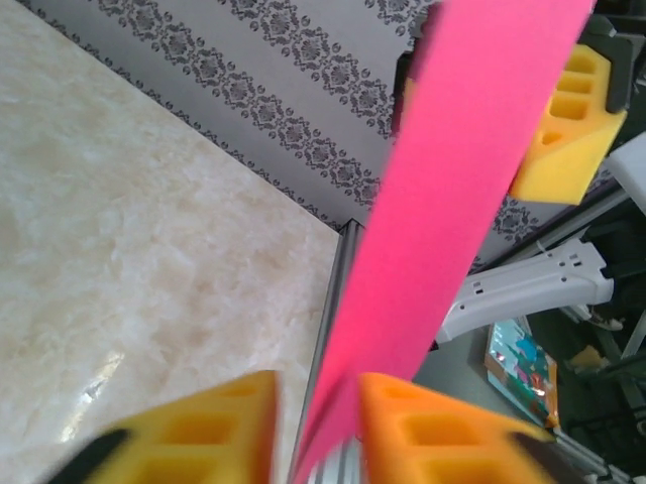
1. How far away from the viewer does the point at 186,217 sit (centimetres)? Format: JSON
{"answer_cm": 54.2}
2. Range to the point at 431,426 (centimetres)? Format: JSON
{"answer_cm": 7.1}
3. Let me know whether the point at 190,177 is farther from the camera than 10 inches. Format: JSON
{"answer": true}
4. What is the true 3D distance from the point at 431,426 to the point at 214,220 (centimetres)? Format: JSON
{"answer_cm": 53.3}
